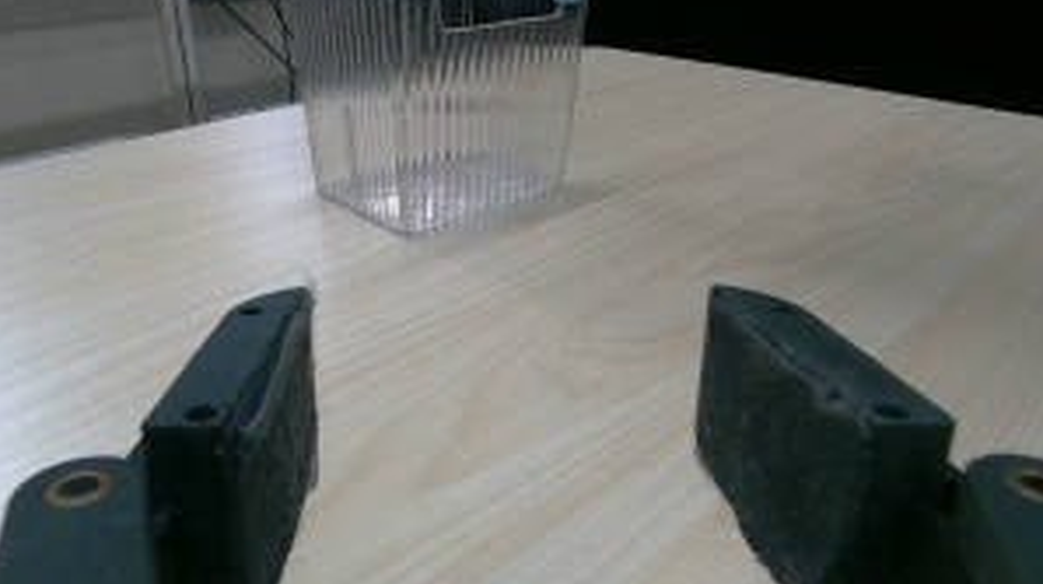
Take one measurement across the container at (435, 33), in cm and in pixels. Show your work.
Physical size ≈ 12.1 cm
Edges: (302, 91), (574, 65)
Apparent size = √((574 − 302)² + (91 − 65)²) = 273 px
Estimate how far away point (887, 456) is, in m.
0.069
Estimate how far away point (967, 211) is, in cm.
34.9
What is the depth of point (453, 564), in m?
0.169
